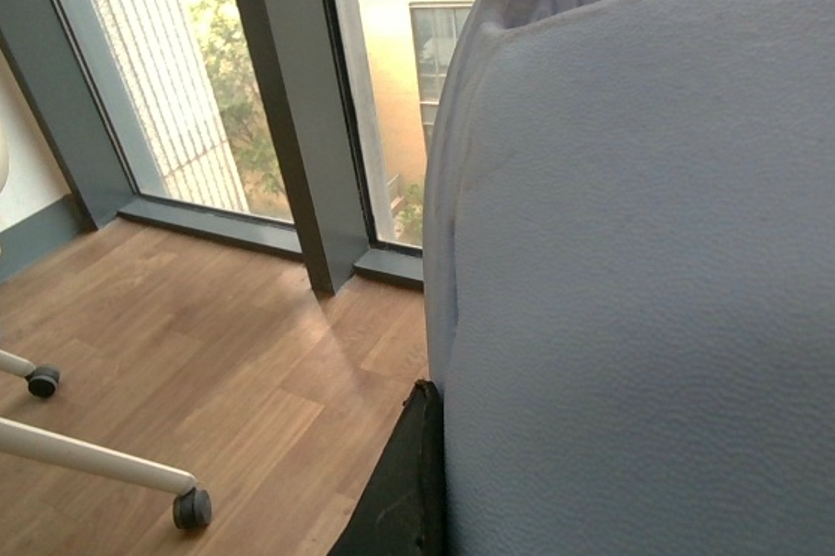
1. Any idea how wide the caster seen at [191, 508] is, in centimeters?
4.9 centimeters.
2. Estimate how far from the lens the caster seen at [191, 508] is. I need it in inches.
30.9 inches.
